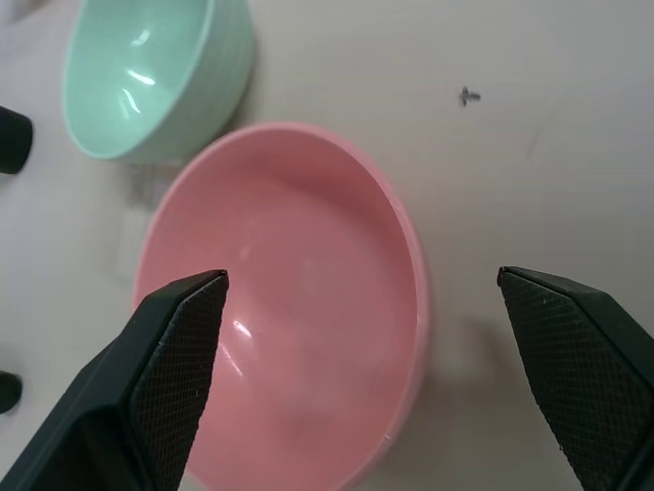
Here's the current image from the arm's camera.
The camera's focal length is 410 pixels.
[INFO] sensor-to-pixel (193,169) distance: 178 millimeters
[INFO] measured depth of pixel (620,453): 62 millimeters
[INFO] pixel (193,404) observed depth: 79 millimeters
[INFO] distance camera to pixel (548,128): 147 millimeters
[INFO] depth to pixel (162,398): 66 millimeters
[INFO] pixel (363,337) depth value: 172 millimeters
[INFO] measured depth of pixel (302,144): 158 millimeters
